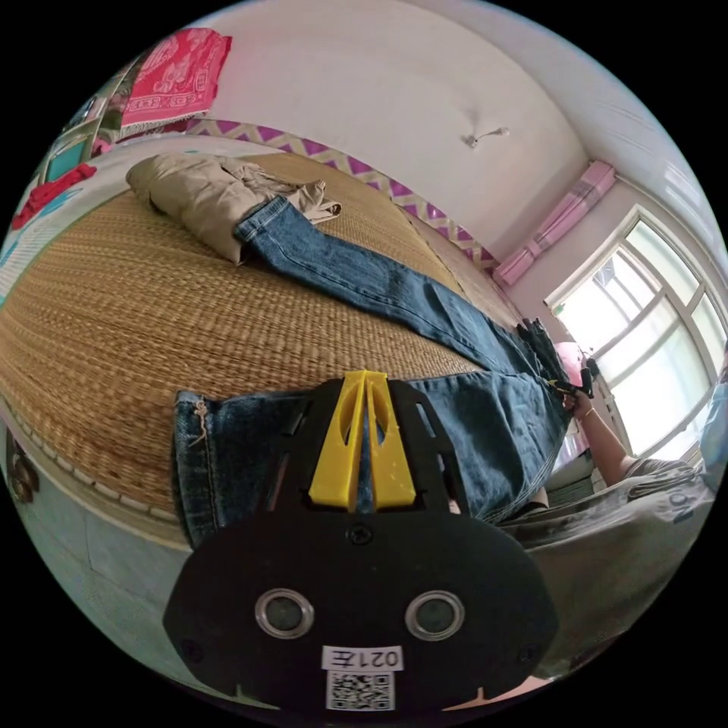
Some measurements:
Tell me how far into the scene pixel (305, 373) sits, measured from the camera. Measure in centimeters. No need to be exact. 16
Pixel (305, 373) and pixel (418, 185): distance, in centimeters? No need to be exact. 193
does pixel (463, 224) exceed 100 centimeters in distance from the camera yes
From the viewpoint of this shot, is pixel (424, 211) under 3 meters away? yes
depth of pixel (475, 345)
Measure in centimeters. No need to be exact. 37
